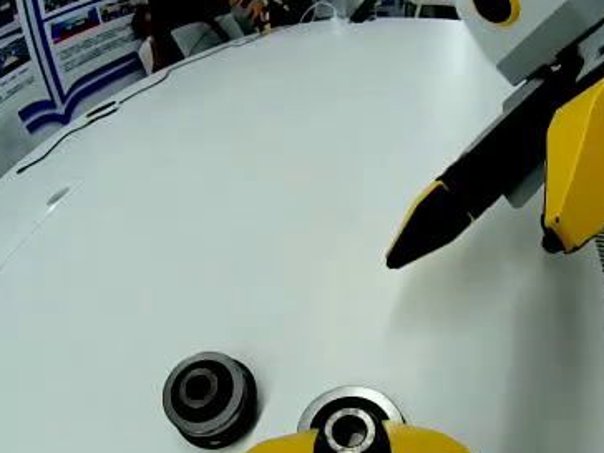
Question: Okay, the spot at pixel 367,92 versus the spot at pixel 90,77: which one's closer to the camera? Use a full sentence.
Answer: Of the spot at pixel 90,77 and the spot at pixel 367,92, the one nearer the lens is the spot at pixel 367,92.

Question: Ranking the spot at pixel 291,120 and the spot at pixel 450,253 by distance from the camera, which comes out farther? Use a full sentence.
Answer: Between the spot at pixel 291,120 and the spot at pixel 450,253, the more distant from the lens is the spot at pixel 291,120.

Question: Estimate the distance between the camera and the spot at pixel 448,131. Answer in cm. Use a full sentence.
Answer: Looking through the camera, the spot at pixel 448,131 is about 33.4 centimeters away.

